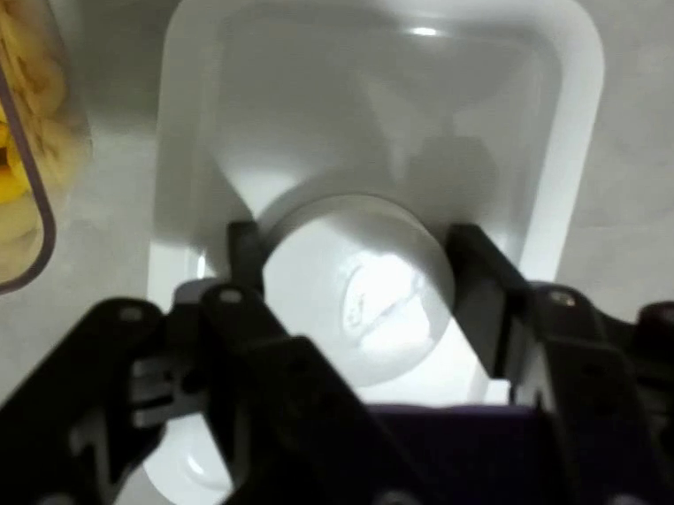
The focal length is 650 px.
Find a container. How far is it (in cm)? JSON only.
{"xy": [392, 86], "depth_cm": 16.6}
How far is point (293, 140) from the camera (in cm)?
16.9
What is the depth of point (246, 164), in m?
0.170
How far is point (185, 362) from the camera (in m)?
0.116
